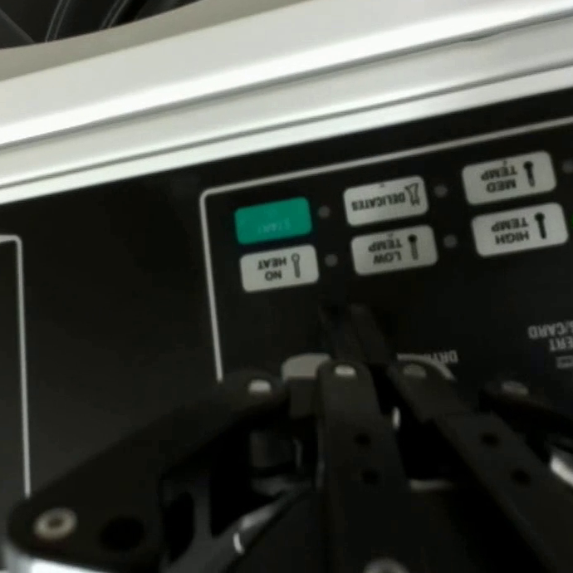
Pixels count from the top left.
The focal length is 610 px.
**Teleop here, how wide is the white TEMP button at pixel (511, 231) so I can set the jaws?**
around 1.2 cm

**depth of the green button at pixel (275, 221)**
around 19.1 cm

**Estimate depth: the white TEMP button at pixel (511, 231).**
around 17.3 cm

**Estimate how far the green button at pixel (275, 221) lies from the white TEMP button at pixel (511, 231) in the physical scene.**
around 6.8 cm

